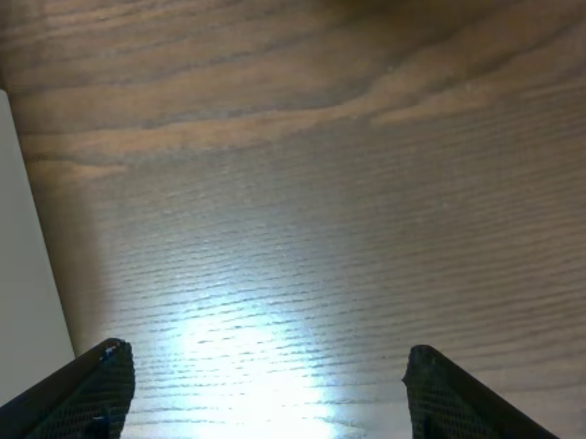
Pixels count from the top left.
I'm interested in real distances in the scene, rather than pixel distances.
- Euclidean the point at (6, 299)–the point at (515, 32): 294 millimetres
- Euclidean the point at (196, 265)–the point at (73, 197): 83 millimetres
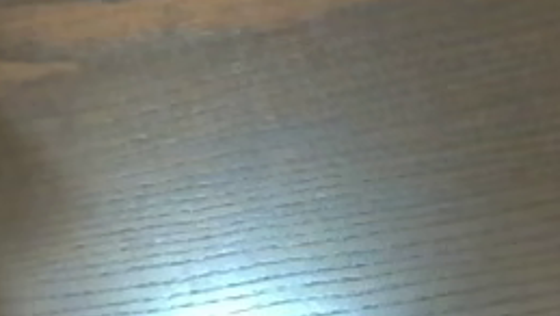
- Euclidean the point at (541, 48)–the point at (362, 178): 74 millimetres
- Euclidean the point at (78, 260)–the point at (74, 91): 63 millimetres
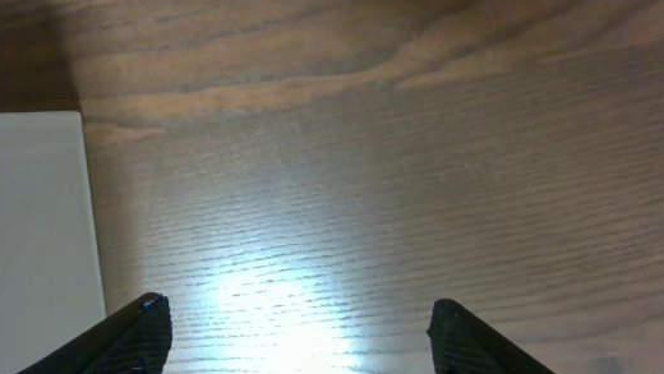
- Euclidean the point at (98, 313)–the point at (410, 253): 200 millimetres
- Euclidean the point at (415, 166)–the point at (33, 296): 216 millimetres
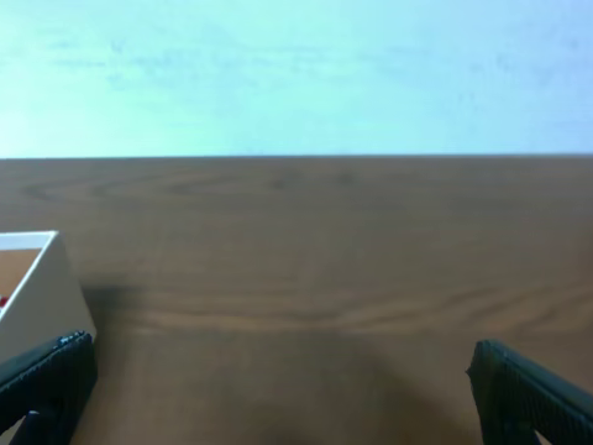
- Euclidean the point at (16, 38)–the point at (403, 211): 550 millimetres
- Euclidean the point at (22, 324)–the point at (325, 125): 467 millimetres
